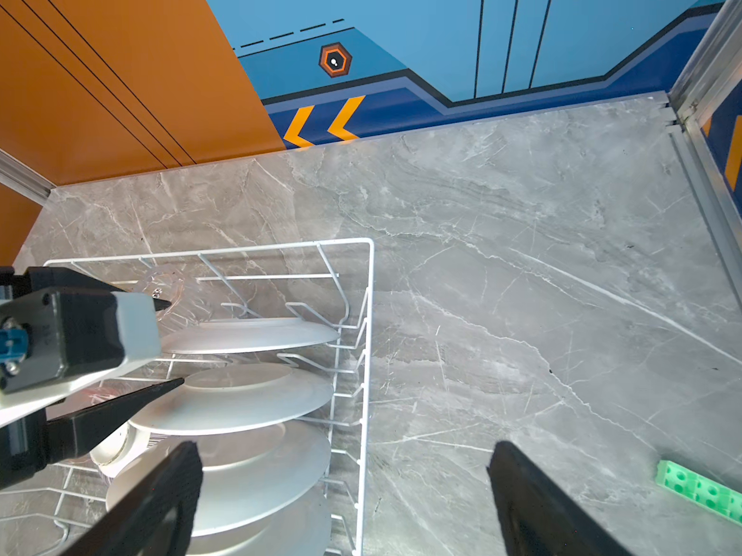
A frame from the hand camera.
Suppose the right side of the image were blacked out. Would the green studded block near [713, 496] be hidden? yes
To hide the part of the white plate near [235, 397], which half of the photo should you cover, the left or right? left
